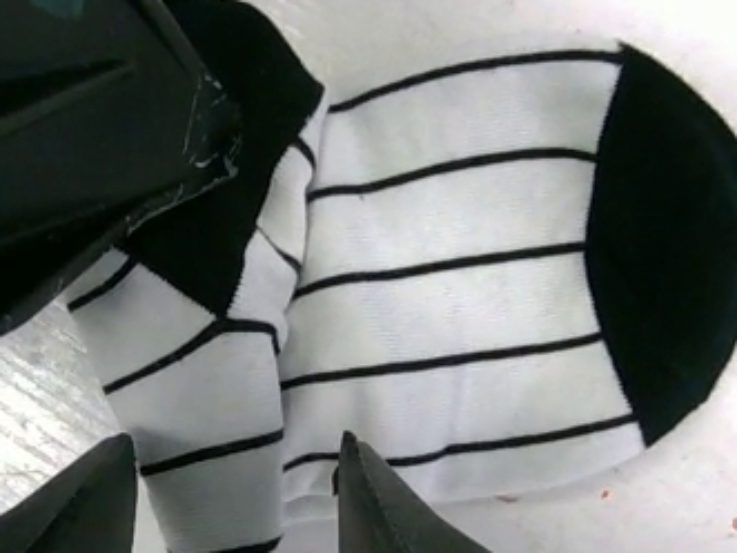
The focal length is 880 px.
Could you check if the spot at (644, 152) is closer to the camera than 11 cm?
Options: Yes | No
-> No
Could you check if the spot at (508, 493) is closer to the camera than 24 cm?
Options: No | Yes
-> Yes
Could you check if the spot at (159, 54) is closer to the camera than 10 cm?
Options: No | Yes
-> No
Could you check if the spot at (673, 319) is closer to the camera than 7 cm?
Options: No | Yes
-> No
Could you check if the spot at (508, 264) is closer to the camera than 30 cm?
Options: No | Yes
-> Yes
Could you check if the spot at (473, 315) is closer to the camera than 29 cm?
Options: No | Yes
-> Yes
